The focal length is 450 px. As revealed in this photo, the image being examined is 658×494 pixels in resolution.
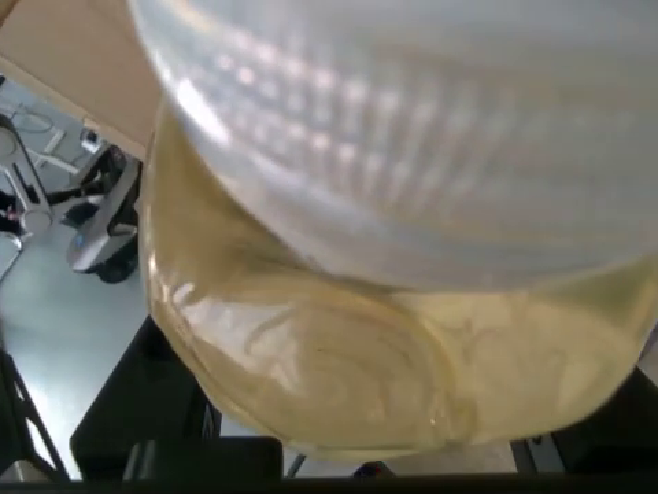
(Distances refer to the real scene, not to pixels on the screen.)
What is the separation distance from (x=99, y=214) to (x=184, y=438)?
1.933m

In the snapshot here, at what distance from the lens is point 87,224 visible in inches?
70.24

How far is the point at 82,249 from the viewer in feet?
5.664

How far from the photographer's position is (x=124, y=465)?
7.0 centimetres

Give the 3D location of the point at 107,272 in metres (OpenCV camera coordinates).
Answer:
(-0.969, 0.110, 1.907)

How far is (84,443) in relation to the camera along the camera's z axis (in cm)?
6.9

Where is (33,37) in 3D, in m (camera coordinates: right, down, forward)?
(-0.370, -0.262, 0.536)

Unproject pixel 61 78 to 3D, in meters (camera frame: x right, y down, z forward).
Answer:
(-0.358, -0.225, 0.575)

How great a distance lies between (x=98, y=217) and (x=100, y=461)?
6.339 ft

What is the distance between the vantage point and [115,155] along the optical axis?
1.882 metres

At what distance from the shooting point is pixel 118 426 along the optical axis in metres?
0.072

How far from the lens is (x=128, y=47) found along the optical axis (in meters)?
0.600

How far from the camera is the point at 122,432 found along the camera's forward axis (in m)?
0.071

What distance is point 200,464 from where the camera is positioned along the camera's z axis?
0.065m

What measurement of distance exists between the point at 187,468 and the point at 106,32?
26.17 inches
